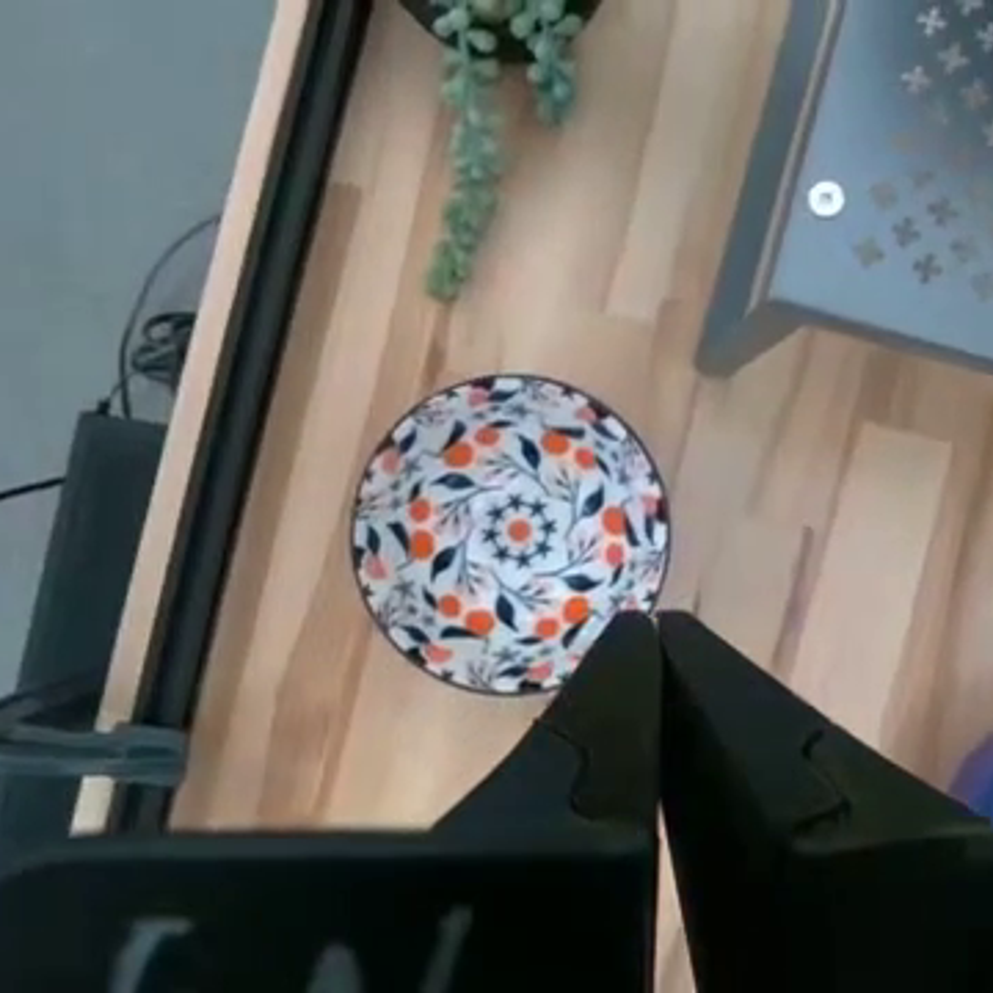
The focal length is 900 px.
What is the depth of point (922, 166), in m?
0.24
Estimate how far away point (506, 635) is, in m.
0.37
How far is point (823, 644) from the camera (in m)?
0.39
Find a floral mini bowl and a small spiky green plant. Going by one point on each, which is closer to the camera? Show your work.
Floral mini bowl: at (511, 508), depth ≈ 38.0 cm
Small spiky green plant: at (470, 81), depth ≈ 34.5 cm
Depths: 34.5 < 38.0
Closer to the camera: small spiky green plant
